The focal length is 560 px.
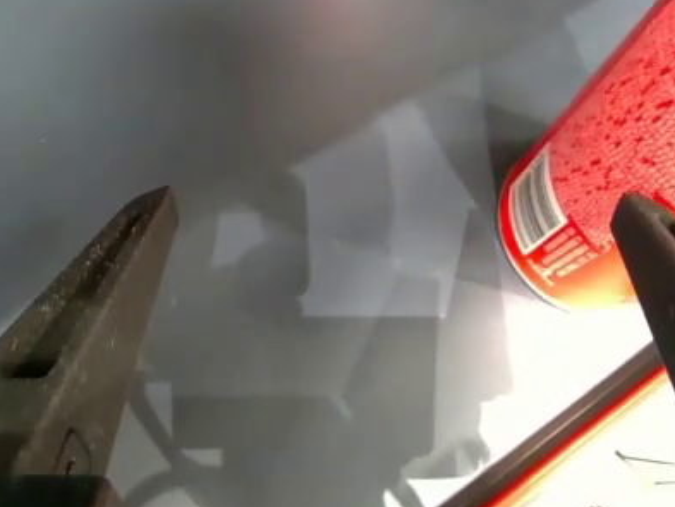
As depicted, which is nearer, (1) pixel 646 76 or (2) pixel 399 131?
(1) pixel 646 76

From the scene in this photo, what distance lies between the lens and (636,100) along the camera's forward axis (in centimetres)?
11.8

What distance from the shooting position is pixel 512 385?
7.15 inches

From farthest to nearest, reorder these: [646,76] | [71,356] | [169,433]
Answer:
1. [169,433]
2. [646,76]
3. [71,356]

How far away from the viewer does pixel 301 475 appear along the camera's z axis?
16.7cm

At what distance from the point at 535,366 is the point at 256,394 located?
0.090 m

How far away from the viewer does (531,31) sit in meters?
0.213

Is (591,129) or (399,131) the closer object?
(591,129)

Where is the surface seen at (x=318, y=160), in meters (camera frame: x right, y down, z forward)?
(-0.006, -0.032, 0.191)

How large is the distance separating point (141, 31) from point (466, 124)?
0.388 ft

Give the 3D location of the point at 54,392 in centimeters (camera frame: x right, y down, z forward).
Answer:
(-3.8, 1.9, 7.6)

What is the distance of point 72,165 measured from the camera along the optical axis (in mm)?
181

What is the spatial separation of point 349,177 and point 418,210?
26 mm

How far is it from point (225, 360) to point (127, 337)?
0.246 feet

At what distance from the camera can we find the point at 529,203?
0.564 ft

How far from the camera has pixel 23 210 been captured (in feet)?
0.583

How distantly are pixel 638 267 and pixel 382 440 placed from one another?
0.093 m

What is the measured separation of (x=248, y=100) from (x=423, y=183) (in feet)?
0.218

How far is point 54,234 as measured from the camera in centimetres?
17.7

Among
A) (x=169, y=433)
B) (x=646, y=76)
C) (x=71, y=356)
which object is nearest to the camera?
(x=71, y=356)

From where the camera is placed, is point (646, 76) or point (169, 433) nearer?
point (646, 76)

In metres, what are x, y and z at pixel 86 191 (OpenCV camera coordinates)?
(-0.080, -0.020, 0.180)

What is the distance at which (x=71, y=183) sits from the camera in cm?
18.0
